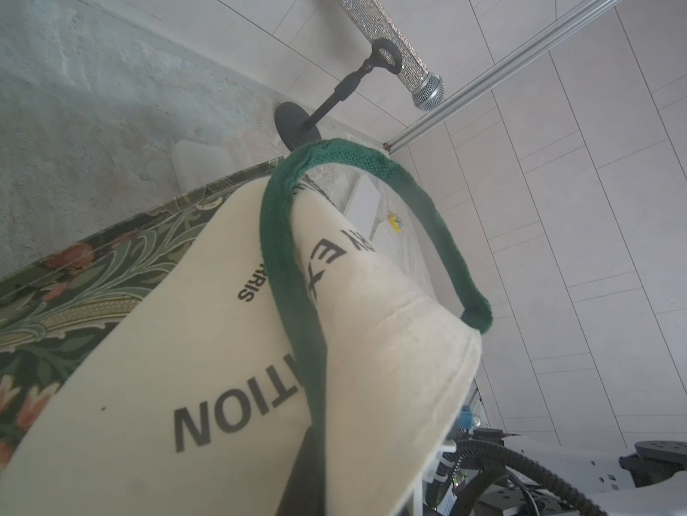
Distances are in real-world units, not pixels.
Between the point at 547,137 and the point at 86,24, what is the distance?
0.902m

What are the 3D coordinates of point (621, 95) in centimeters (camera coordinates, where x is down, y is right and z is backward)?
(-33.2, 60.5, -66.6)

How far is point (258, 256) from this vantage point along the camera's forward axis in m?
0.130

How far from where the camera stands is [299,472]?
0.074m

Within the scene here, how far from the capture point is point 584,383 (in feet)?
2.508

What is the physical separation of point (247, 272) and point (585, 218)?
2.879 feet

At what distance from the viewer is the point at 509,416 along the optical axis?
89.2 centimetres

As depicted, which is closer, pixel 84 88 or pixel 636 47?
pixel 84 88

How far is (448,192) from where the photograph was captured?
2.974 ft

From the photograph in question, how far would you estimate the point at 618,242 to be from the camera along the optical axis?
0.698m

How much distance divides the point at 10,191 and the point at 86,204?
0.157 ft

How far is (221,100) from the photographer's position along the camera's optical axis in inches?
17.45

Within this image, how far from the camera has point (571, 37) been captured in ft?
2.281

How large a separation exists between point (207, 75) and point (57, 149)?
246mm

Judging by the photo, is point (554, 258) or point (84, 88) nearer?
point (84, 88)

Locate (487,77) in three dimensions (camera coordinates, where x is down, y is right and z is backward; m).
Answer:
(-0.430, 0.367, -0.768)

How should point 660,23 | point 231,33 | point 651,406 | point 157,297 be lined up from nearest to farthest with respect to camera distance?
point 157,297 < point 231,33 < point 660,23 < point 651,406

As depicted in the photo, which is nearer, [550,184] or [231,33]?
[231,33]

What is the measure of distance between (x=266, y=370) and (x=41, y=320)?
12.1 centimetres

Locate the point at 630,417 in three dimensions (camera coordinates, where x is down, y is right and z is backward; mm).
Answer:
(365, 703, -716)

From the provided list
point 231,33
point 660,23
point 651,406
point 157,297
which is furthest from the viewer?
point 651,406

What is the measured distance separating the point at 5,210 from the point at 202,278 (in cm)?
23.4

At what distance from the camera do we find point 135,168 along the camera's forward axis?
311 millimetres
